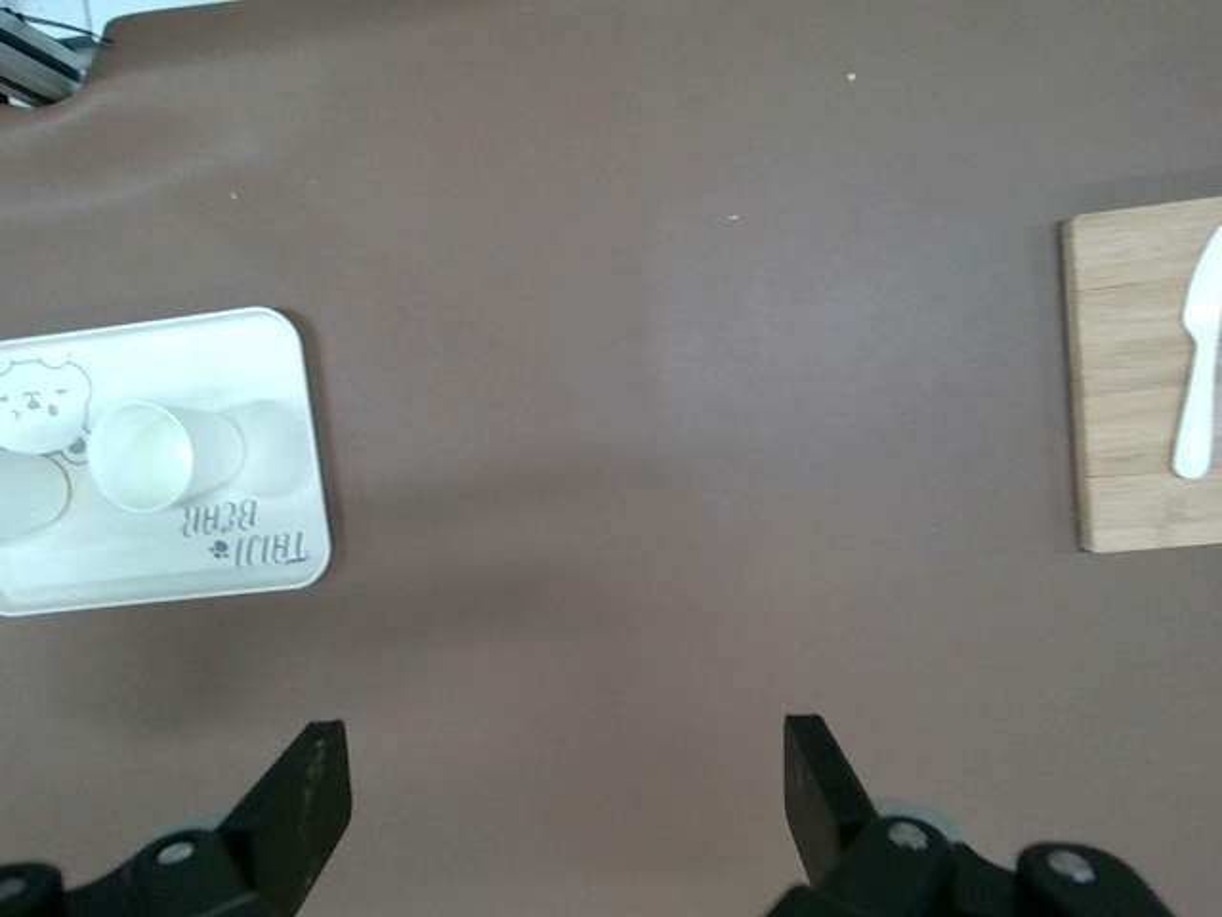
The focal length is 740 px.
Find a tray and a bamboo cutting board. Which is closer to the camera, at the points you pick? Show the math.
Tray: pixel (252, 535), depth ≈ 58.6 cm
Bamboo cutting board: pixel (1131, 258), depth ≈ 50.5 cm
Compare the depths: 50.5 < 58.6
Closer to the camera: bamboo cutting board
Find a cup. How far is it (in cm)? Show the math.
Pixel: (159, 457)
Opposite edges: (166, 407), (166, 507)
Apparent size = 507 − 407 = 100 px
Actual size ≈ 7.7 cm
Distance from the camera = focal length × actual size ÷ apparent size = 740 × 7.7 ÷ 100 = 57.0 cm
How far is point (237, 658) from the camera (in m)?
0.60
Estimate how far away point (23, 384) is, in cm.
59.2
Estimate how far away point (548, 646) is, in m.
0.58
